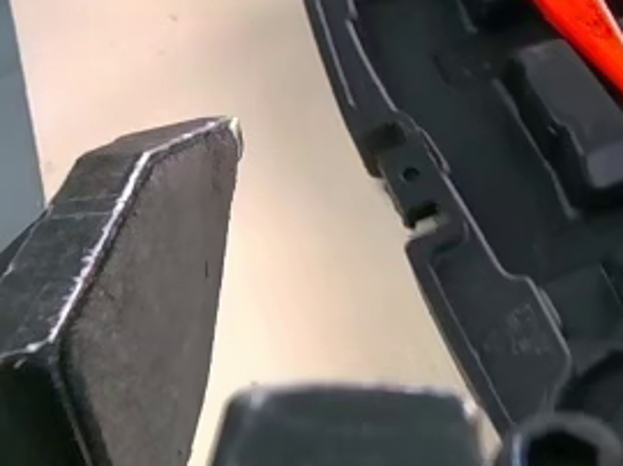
**Question:** Can you tell me which is farther away, the spot at pixel (155, 397) or the spot at pixel (372, 425)? Tell me briefly.
**Answer:** Looks like the spot at pixel (155, 397).

**Question:** The spot at pixel (174, 229) from the spot at pixel (107, 5), distance? Tell me briefly.
**Answer:** Around 274mm, point to point.

**Question:** How much distance separates the camera from the spot at pixel (65, 121)? Answer in a sentence.
**Answer:** The depth is 315mm.

**Question:** Could you figure out which of the spot at pixel (81, 393) and the spot at pixel (363, 8) is farther away? Tell me briefly.
**Answer:** Probably the spot at pixel (363, 8).

**Question:** Any idea how far the spot at pixel (372, 425) is from the spot at pixel (155, 397)? Answer in a sentence.
**Answer:** I get 26mm.

